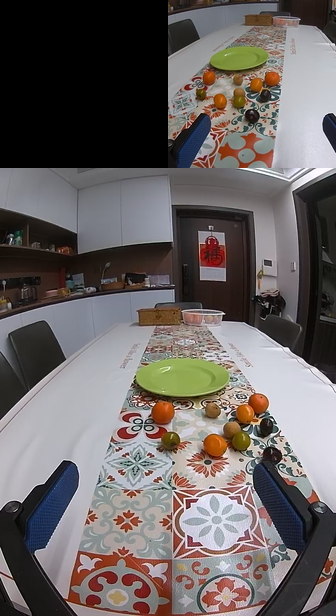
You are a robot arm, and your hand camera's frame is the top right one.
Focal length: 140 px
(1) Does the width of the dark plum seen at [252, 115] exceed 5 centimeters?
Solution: No
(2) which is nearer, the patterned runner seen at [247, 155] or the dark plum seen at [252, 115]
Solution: The patterned runner, by the look of it.
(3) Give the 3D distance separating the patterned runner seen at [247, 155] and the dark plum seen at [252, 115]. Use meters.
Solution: Estimated: 0.080 meters.
